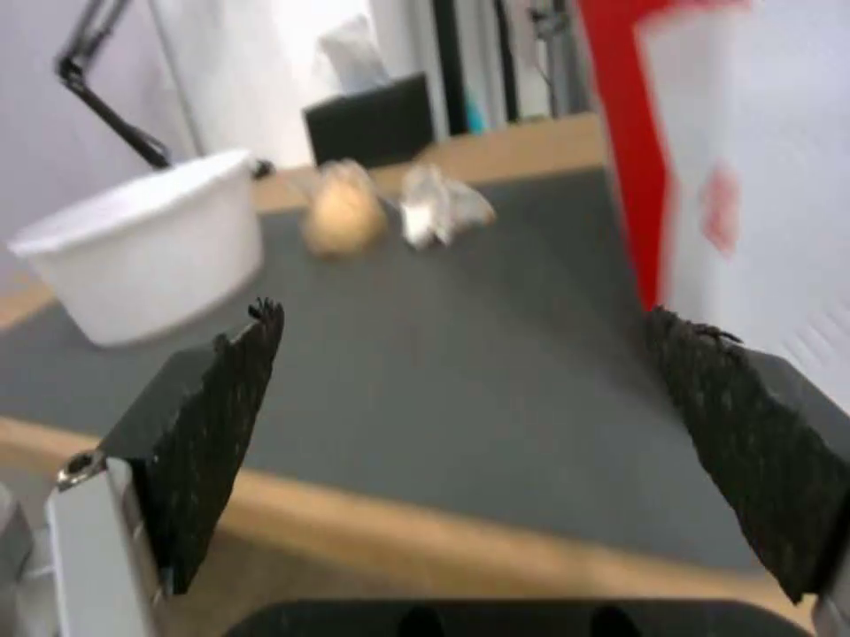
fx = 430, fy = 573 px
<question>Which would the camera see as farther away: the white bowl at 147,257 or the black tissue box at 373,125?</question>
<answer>the black tissue box</answer>
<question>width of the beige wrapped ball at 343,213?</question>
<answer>8.1 centimetres</answer>
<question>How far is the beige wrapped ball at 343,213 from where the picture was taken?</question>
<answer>44.7 centimetres</answer>
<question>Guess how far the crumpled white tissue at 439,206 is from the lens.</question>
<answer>42.2 centimetres</answer>
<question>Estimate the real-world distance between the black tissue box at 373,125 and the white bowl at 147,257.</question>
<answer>43.8 centimetres</answer>
